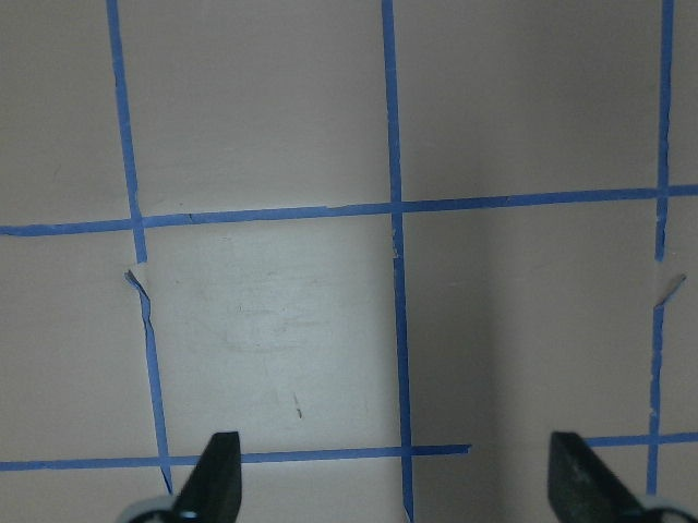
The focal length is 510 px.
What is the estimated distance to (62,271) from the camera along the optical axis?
48.1cm

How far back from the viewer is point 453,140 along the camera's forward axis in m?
0.456

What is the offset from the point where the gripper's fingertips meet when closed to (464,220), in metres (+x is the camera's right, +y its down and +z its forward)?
(0.091, -0.097, 0.306)

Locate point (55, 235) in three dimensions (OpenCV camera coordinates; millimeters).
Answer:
(-280, -26, 476)

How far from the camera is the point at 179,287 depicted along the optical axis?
0.481 meters

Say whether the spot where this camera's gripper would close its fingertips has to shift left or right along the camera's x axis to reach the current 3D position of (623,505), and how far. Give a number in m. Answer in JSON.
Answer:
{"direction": "right", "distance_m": 0.047}

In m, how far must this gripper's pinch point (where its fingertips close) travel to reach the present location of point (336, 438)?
0.361

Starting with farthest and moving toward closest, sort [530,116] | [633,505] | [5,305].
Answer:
[5,305]
[530,116]
[633,505]

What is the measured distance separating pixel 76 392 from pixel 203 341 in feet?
0.455

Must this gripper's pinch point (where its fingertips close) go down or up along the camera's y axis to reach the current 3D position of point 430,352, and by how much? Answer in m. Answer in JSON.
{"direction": "down", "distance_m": 0.028}

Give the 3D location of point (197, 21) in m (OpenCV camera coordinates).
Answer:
(-0.136, -0.214, 0.445)

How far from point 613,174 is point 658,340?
0.540 feet

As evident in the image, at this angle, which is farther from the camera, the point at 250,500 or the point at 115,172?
the point at 250,500

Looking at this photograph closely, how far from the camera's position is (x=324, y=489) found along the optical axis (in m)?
0.510

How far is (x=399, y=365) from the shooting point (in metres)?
0.489

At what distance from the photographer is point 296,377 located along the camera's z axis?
1.616 feet

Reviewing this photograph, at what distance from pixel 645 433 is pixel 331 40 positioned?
47.7 cm

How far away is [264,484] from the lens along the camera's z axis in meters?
0.510

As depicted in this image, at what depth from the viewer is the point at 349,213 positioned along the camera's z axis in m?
0.467

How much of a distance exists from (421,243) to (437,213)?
0.032 meters

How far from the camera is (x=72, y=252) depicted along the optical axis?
478 mm

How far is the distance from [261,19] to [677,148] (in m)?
0.389

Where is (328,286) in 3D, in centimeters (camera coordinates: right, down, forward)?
(-2.2, 2.1, 47.8)

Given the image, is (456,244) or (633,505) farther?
(456,244)

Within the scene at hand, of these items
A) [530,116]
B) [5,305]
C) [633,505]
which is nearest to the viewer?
[633,505]

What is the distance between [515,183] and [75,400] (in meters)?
0.473

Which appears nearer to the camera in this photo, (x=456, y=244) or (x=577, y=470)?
(x=577, y=470)
